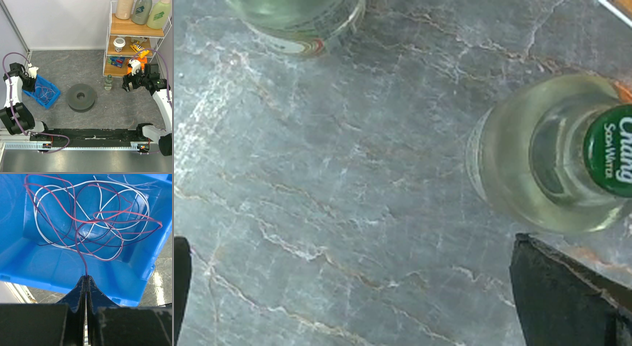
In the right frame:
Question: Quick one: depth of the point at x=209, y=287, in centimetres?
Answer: 33.7

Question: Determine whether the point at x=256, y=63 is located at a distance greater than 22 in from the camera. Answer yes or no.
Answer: No

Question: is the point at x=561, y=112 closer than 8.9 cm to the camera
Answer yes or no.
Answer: No

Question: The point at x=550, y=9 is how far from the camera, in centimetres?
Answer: 33.6

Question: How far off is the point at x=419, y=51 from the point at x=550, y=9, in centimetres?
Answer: 7.9

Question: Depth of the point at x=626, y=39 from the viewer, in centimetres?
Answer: 33.6

